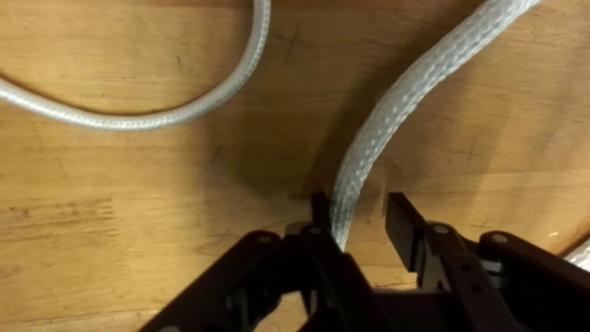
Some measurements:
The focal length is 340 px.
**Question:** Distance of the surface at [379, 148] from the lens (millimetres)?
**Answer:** 149

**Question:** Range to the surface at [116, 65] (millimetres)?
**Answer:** 128

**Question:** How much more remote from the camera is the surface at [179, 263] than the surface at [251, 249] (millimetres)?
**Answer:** 63

